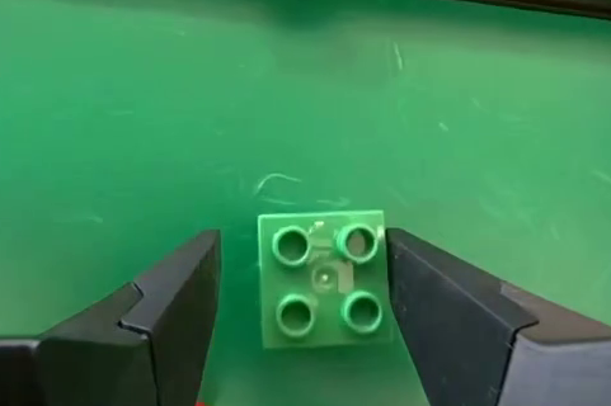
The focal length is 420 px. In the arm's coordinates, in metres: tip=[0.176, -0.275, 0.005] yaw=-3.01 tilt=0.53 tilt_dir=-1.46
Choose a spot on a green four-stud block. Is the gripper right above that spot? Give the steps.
Green four-stud block: at (323, 278)
Spot straight below the gripper: (314, 254)
Offset right in the picture: about 0.002 m
Offset up in the picture: about -0.006 m
Picture right, in the arm's axes = (cos(yaw), sin(yaw)) = (cos(-3.01), sin(-3.01)) = (-0.991, -0.131)
Picture up, in the arm's axes = (-sin(yaw), cos(yaw)) = (0.131, -0.991)
Move = offset right * picture right + offset up * picture up = 0.002 * (-0.991, -0.131) + (-0.006) * (0.131, -0.991) = (-0.003, 0.006) m
Target = tip + move = (0.176, -0.275) + (-0.003, 0.006) = (0.173, -0.269) m
Distance to move = sqrt((-0.003)^2 + 0.006^2) = 0.007 m
Lined up (within 0.02 m)? 0.007 < 0.02, so yes
